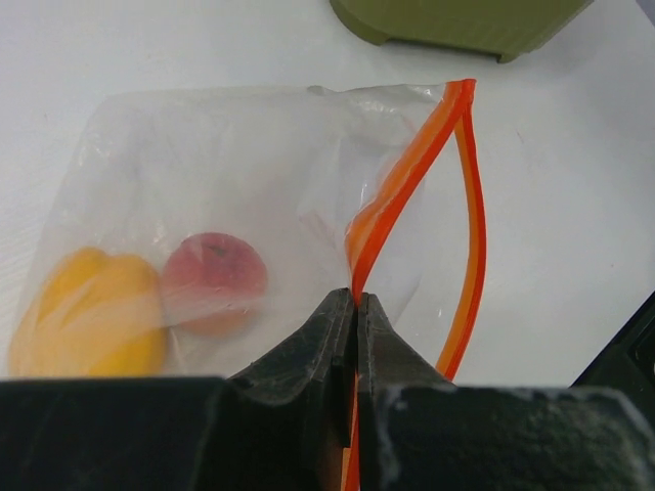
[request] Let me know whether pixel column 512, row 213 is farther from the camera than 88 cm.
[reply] no
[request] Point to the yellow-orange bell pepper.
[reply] column 90, row 312
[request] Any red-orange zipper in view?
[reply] yes
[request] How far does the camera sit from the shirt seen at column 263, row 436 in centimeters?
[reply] I don't see the shirt anywhere in the frame.
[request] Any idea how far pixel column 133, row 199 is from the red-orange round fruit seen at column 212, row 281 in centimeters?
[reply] It comes to 8 cm.
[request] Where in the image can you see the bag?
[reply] column 239, row 174
